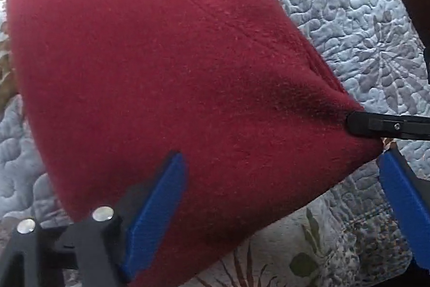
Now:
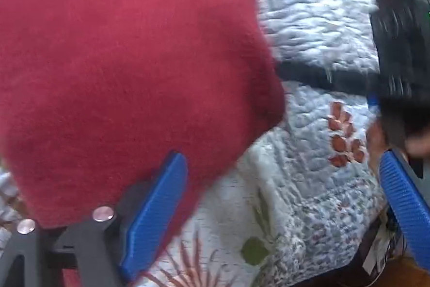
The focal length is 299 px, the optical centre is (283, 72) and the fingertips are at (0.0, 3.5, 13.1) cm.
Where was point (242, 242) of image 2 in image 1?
[291, 257]
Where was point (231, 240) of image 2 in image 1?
[280, 256]
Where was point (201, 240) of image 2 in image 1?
[252, 256]
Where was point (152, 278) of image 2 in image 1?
out of view
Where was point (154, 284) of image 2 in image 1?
out of view
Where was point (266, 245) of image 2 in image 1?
[316, 259]
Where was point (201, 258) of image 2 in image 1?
[253, 271]
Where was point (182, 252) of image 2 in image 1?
[236, 266]
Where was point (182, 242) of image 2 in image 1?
[236, 258]
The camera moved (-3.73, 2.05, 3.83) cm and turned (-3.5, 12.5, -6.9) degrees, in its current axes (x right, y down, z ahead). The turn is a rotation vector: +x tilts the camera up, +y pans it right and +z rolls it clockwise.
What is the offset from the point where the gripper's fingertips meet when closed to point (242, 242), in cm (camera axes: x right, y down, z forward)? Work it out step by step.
Same point in image 1: (291, 257)
Lens distortion: too large to triangulate
Depth ≈ 24.7 cm
Right of the camera ≈ -3.9 cm
Down from the camera ≈ 16.0 cm
From the fingertips = (right, down, depth) - fingertips = (-3.9, 16.0, 24.7) - (0.0, 3.5, 13.1) = (-3.9, 12.5, 11.6) cm
Between the fingers? no
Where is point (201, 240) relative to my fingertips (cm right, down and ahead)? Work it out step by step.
Same point in image 1: (252, 256)
Lens distortion: too large to triangulate
Depth ≈ 20.8 cm
Right of the camera ≈ -6.6 cm
Down from the camera ≈ 13.5 cm
From the fingertips = (right, down, depth) - fingertips = (-6.6, 13.5, 20.8) - (0.0, 3.5, 13.1) = (-6.6, 10.0, 7.7) cm
Between the fingers? no
